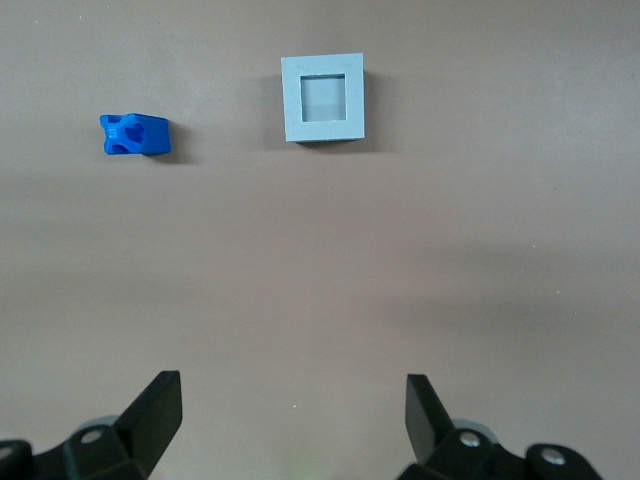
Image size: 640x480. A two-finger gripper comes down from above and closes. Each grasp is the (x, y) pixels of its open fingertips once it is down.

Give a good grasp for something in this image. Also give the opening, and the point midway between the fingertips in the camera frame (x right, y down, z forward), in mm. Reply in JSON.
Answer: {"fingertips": [[125, 164], [134, 102]], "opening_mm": 76, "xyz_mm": [-237, -130, 467]}

